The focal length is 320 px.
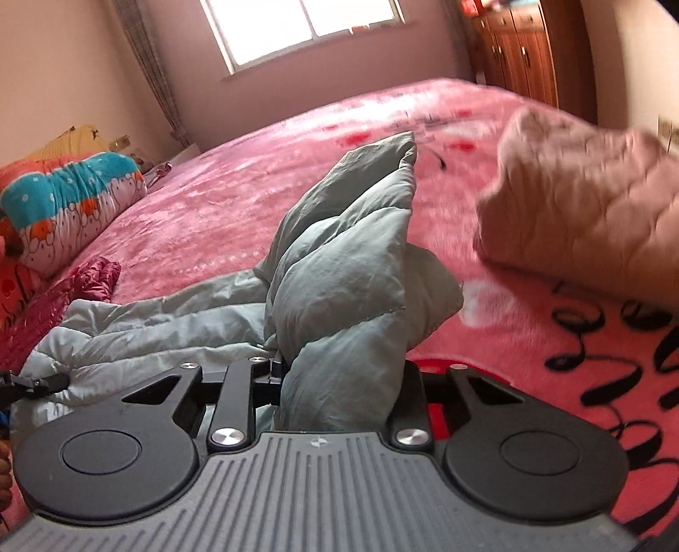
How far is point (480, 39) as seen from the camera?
1.46 m

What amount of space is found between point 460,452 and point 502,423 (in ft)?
0.05

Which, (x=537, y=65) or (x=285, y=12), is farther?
(x=285, y=12)

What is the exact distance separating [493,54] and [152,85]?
2354 millimetres

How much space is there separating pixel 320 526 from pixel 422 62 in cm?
245.6

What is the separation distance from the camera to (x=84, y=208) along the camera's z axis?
75.8 centimetres

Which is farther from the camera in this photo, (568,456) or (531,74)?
(531,74)

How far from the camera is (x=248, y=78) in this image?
189.6 centimetres

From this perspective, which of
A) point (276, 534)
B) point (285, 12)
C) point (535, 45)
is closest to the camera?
point (276, 534)

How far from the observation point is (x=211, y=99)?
77.34 inches

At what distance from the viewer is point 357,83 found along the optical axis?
194.1 centimetres

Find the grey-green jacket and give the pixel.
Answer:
(340, 277)

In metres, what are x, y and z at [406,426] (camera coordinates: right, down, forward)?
(0.015, 0.033, 0.065)

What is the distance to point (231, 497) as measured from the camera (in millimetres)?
43

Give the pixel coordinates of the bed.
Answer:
[263,178]

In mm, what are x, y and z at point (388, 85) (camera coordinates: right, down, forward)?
(341, -1391, 1942)

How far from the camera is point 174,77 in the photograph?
5.867 feet

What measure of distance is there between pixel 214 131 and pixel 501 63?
2.09 metres

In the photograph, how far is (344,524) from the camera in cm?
3.9
